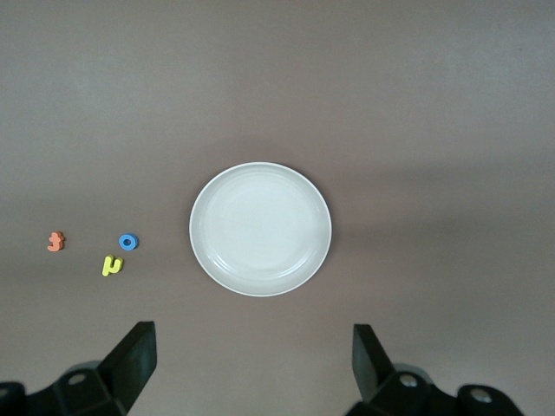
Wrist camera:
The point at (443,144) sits 0.460 metres from the camera.
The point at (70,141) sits 0.463 metres from the camera.
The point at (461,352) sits 0.549 metres from the camera.
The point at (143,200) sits 0.485 metres from the camera.
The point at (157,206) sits 0.487 metres from the camera.
